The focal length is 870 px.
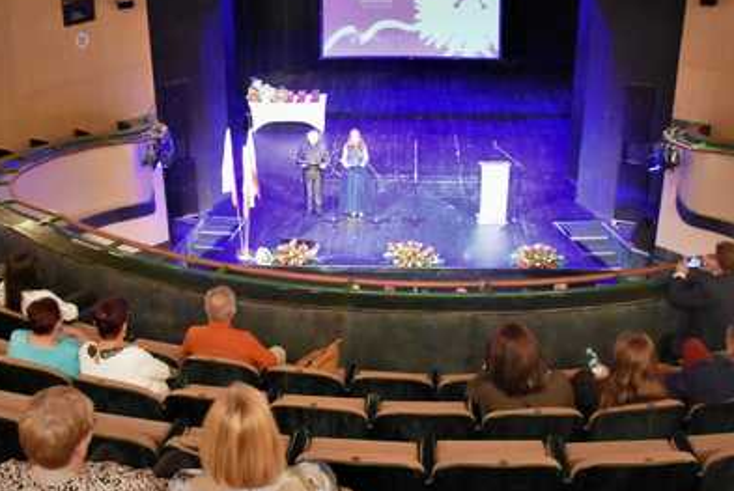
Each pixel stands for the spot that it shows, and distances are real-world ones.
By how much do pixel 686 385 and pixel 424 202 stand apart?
7293mm

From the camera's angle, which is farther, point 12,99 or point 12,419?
point 12,99

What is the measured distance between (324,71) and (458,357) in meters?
10.6

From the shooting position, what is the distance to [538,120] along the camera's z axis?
47.7 feet

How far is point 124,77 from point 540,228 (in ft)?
17.0

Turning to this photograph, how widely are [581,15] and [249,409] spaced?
397 inches

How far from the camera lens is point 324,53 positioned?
13.9m

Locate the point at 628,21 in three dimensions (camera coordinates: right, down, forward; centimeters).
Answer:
(307, -263, 1017)

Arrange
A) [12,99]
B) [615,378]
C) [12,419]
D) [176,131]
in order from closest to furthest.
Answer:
[12,419]
[615,378]
[12,99]
[176,131]

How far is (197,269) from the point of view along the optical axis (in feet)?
16.5

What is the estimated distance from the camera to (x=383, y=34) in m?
13.6

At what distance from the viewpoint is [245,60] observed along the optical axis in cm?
1467

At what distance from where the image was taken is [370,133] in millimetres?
13825

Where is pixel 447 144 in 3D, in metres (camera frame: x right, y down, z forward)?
(1.23, -1.55, 13.24)

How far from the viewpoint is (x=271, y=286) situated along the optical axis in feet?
15.8

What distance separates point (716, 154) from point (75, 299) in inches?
263

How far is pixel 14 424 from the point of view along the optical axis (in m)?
2.95

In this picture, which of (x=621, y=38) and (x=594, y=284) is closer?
(x=594, y=284)

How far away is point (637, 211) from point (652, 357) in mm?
7391

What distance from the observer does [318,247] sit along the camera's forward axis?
9.42 metres

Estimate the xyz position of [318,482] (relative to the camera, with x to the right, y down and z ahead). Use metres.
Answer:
(-0.13, 0.63, 2.31)

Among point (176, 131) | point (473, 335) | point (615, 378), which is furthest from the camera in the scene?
point (176, 131)

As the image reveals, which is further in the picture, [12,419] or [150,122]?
[150,122]
